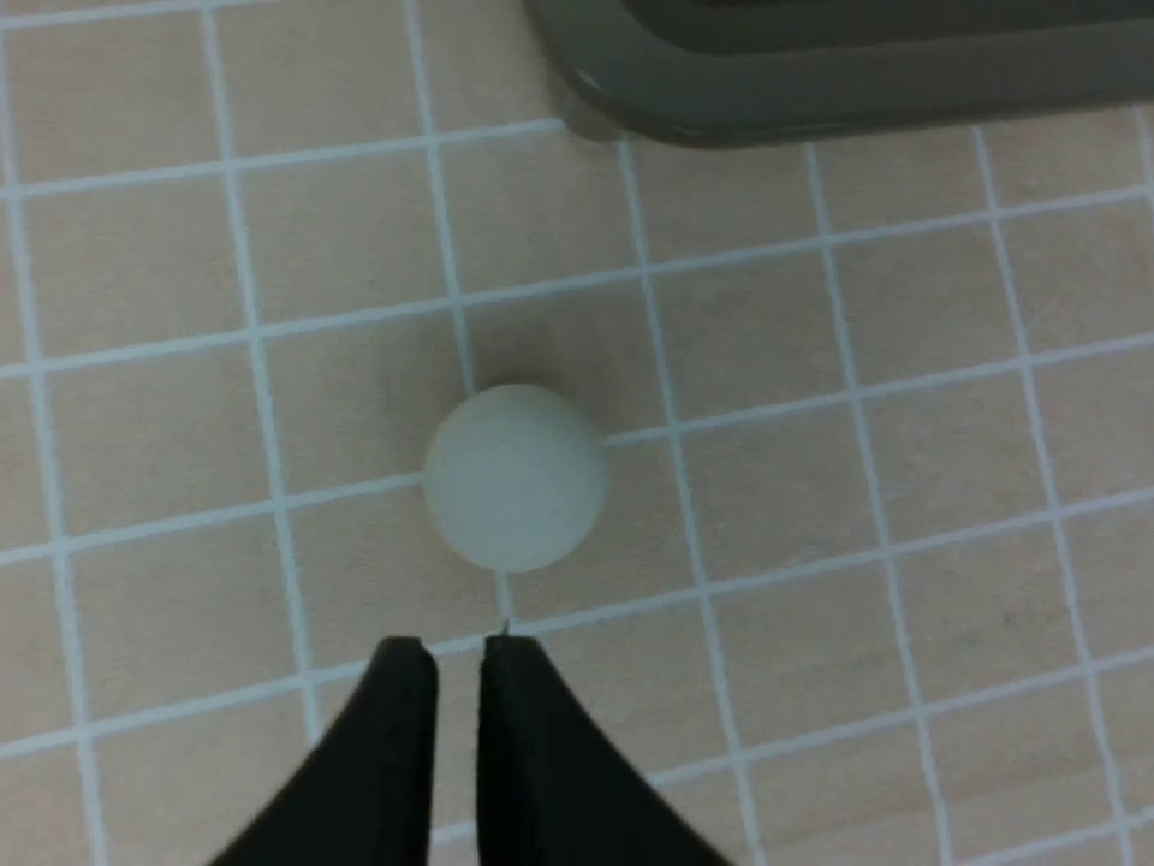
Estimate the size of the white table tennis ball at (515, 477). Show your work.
Actual size ≈ 4.0 cm
Edges: (452, 548), (577, 410)
Size in pixels = √((577 - 452)² + (548 - 410)²) = 186 px
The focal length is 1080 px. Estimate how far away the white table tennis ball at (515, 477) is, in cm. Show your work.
Distance from the camera = focal length · actual size / size in pixels = 1080 · 4.0 / 186 = 23.2 cm
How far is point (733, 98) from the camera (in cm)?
17.7
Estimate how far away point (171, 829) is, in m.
0.234
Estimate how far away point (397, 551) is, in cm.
25.0
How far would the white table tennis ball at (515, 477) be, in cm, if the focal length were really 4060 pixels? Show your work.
Distance from the camera = focal length · actual size / size in pixels = 4060 · 4.0 / 186 = 87.3 cm
